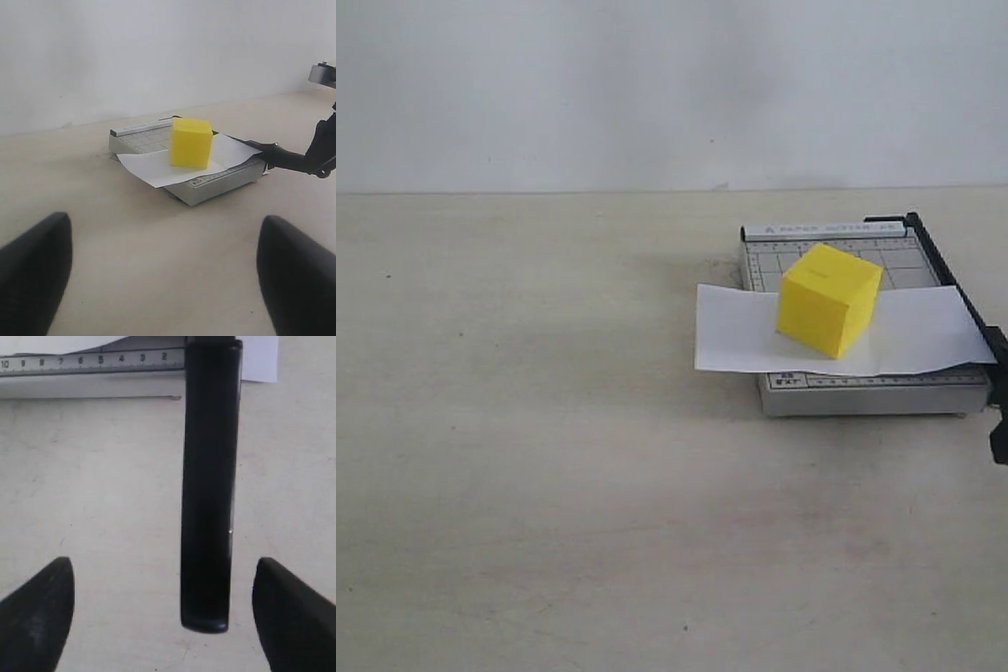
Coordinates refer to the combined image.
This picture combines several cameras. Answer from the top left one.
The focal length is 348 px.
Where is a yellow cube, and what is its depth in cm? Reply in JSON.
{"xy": [192, 143], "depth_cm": 53.7}
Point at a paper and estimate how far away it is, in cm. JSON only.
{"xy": [151, 163], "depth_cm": 55.2}
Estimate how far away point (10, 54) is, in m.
0.610
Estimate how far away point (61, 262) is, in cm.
10.8
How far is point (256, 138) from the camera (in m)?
0.796
